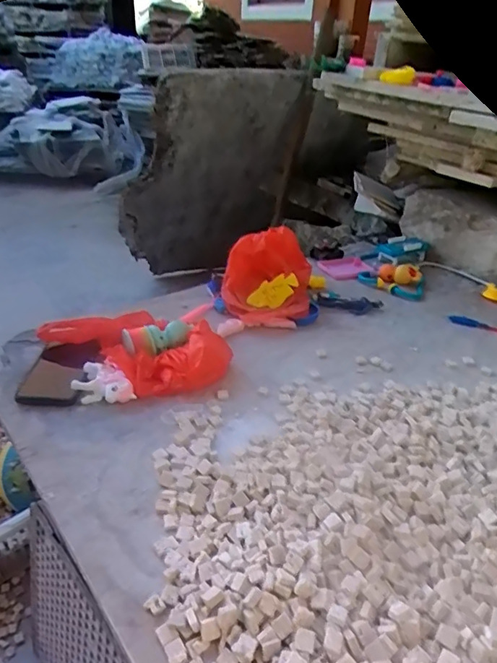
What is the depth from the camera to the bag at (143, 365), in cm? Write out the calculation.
Edge pixels: (40, 340), (209, 324)
Real size parallel to the image plane ≈ 26.1 cm
Size in the image = √((209 - 40)² + (340 - 324)²) = 170 px
Focal length ≈ 500 px
Depth = focal length · real size / size in the image = 500 · 26.1 / 170 = 76.8 cm
